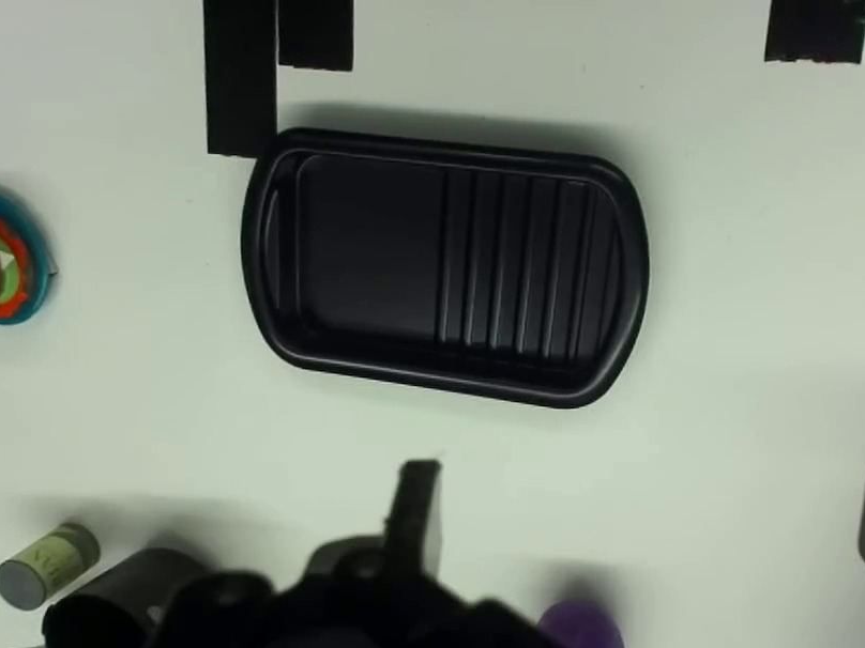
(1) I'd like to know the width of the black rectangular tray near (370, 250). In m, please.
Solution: about 0.152 meters
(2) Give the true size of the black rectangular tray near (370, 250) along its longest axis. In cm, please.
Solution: about 25.8 centimeters
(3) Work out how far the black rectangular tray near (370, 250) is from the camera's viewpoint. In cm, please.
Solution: about 50.6 centimeters
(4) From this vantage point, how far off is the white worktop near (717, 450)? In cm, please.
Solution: about 50.2 centimeters
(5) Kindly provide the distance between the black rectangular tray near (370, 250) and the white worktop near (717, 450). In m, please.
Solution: about 0.257 meters
